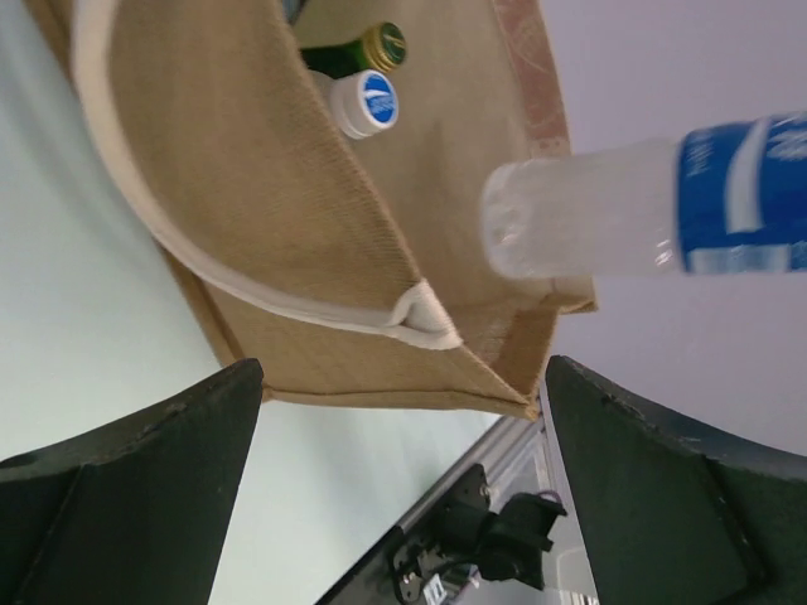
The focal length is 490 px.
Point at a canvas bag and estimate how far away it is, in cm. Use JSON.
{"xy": [343, 232], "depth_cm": 21.6}
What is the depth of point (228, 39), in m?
0.192
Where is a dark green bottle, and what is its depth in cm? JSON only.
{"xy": [380, 49], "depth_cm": 29.3}
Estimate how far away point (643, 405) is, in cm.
10.1
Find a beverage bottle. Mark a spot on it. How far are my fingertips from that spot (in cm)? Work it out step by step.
Where the fingertips would meet: pixel (401, 365), depth ≈ 14.9 cm
Beverage bottle: pixel (710, 202), depth ≈ 19.6 cm
Forward = object depth − fingertip depth = 19.6 − 14.9 = 4.7 cm
Right of the fingertips ≈ 12.3 cm
Down from the fingertips ≈ -5.9 cm
Straight-line distance = √(forward² + right² + down²) = √(4.7² + 12.3² + (-5.9)²) = 14.4 cm
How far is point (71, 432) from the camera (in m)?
0.317
